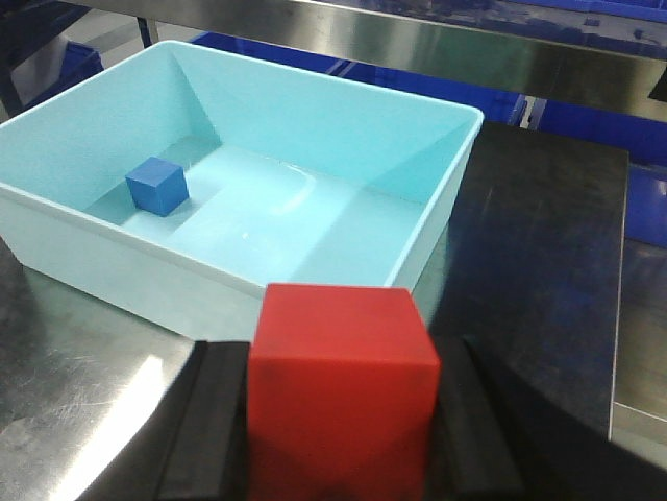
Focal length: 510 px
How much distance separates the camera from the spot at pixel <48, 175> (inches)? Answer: 17
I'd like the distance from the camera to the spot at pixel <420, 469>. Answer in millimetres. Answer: 101
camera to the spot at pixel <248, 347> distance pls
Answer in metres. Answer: 0.10
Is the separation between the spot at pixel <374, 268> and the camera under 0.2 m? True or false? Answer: False
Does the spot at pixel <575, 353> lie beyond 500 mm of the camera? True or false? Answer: False
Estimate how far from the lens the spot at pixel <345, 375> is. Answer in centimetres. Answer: 9
